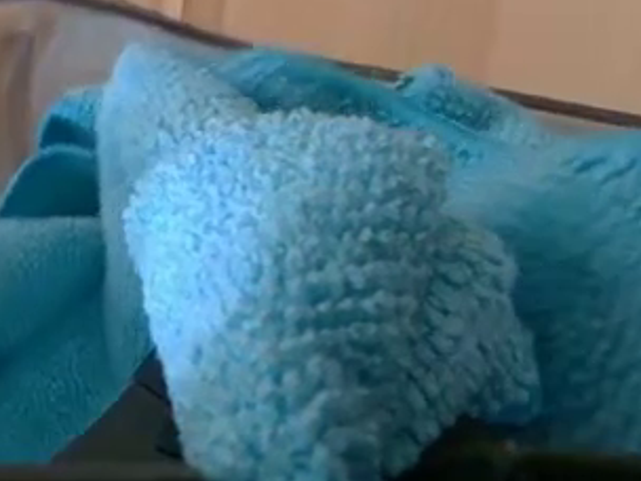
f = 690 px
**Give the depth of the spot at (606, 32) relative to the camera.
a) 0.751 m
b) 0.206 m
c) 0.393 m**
b

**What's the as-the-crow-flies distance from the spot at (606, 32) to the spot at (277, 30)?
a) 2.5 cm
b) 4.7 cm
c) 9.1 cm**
c

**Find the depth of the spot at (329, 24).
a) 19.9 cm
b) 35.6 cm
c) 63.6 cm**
a

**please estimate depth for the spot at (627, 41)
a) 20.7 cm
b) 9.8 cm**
a

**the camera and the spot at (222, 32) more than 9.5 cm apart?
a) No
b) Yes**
b

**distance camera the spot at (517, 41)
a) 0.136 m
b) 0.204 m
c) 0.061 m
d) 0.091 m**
b

